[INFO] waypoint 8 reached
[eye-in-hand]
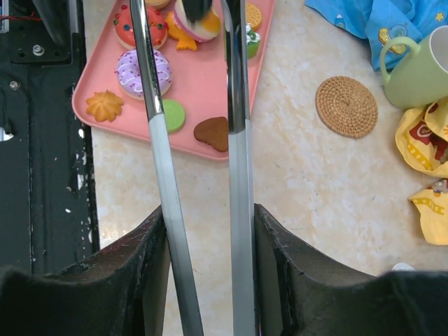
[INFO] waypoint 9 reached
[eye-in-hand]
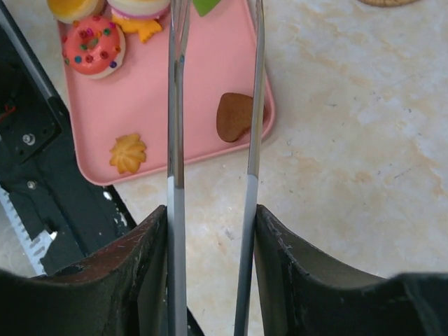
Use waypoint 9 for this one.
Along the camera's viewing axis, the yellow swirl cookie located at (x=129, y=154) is 31.8 cm out.
